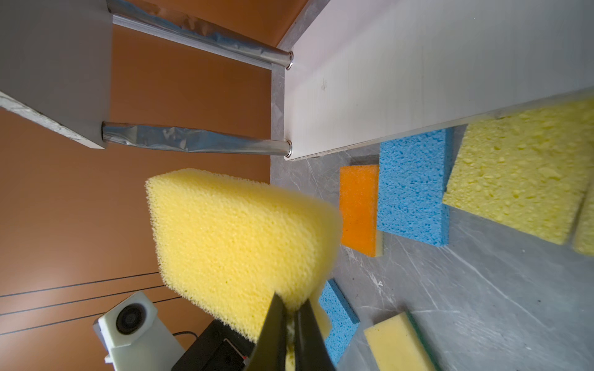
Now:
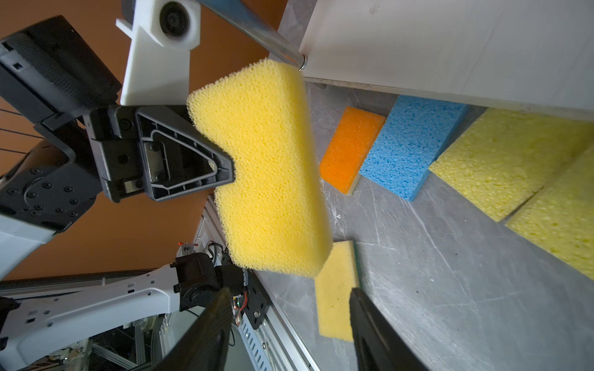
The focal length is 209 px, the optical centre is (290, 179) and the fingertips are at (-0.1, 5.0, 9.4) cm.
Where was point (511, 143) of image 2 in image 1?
[517, 145]
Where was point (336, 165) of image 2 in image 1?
[353, 228]
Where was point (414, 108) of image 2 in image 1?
[399, 146]
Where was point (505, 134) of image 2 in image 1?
[504, 137]
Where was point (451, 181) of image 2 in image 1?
[474, 209]
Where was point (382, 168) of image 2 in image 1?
[397, 217]
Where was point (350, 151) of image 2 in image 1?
[359, 209]
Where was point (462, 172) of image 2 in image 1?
[481, 195]
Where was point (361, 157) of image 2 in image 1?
[372, 212]
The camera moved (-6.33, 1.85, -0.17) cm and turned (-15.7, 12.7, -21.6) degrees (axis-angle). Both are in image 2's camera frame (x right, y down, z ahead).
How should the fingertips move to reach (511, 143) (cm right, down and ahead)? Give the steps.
In image 1: (517, 145)
Lens distortion: small
Without the rotation = (517, 145) rotated by (15.7, -12.7, 21.6) degrees = (446, 163)
Shift in x = 446 - 511 = -65 px
Pixels from centre = 446 - 290 = 156 px
Depth = (focal length * move right - pixels from centre * move ahead) / shift = (209 * (-6.33) - 156 * (-0.17)) / (-65) = (-1322.97 - (-26.52)) / (-65) = -1296.45 / (-65) = 19.9 cm
Right of the camera: about 21.2 cm
Down from the camera: about -3.2 cm
Offset = (right, down, depth) - fingertips = (21.2, -3.2, 19.9) - (-0.1, 5.0, 9.4) = (21.3, -8.2, 10.5) cm
Between the fingers? no
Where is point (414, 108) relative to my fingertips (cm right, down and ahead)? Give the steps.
In image 1: (399, 146)
Lens distortion: small
Without the rotation = (399, 146) rotated by (15.7, -12.7, 21.6) degrees = (365, 125)
Shift in x = 365 - 414 = -49 px
Pixels from centre = 365 - 290 = 75 px
Depth = (focal length * move right - pixels from centre * move ahead) / shift = (209 * (-6.33) - 75 * (-0.17)) / (-49) = (-1322.97 - (-12.75)) / (-49) = -1310.22 / (-49) = 26.7 cm
Right of the camera: about 16.0 cm
Down from the camera: about -8.5 cm
Offset = (right, down, depth) - fingertips = (16.0, -8.5, 26.7) - (-0.1, 5.0, 9.4) = (16.1, -13.5, 17.3) cm
Between the fingers? no
